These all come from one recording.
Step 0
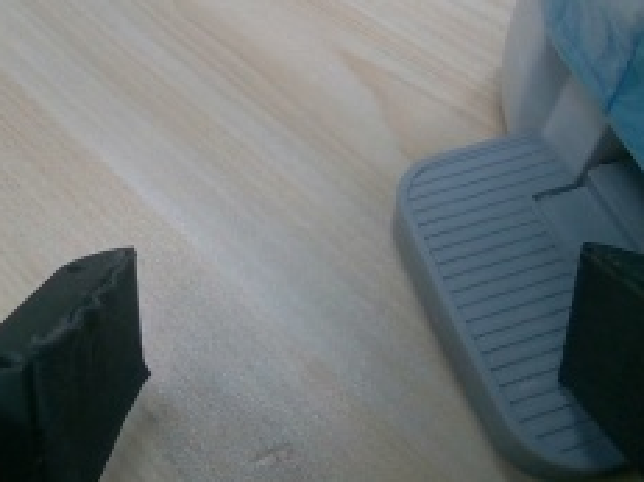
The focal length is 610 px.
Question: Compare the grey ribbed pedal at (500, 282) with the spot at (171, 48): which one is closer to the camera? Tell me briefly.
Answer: The grey ribbed pedal at (500, 282) sits closer.

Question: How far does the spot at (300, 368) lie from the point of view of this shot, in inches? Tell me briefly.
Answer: About 4.6 inches.

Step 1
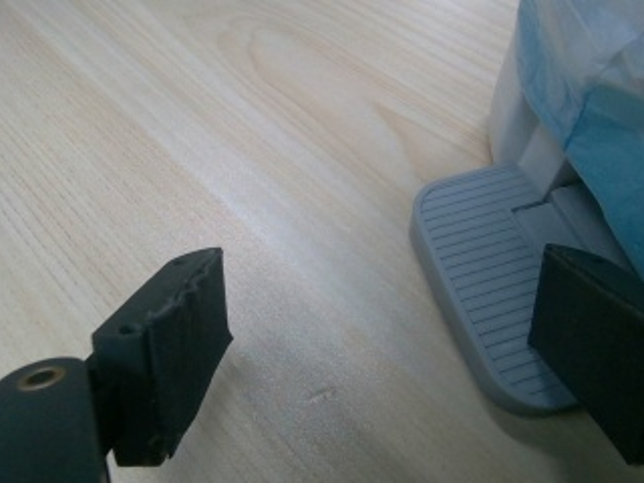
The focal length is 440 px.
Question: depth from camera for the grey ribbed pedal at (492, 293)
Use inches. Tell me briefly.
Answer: It's 4.4 inches away.

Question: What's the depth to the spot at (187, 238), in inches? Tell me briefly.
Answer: 5.2 inches, roughly.

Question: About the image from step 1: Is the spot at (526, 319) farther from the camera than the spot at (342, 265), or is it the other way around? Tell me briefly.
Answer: Looks like the spot at (342, 265).

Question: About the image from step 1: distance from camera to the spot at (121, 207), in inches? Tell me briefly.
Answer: 5.5 inches from the camera.

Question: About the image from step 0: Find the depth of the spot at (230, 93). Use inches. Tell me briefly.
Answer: 6.1 inches, roughly.

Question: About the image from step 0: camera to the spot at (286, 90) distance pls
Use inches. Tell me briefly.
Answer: Approximately 6.2 inches.

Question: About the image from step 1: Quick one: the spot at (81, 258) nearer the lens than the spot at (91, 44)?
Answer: Yep

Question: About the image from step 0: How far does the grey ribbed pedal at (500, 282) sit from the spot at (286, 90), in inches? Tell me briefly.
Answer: ~3.0 inches

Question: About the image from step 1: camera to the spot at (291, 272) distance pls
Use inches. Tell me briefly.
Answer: Estimated at 5.0 inches.

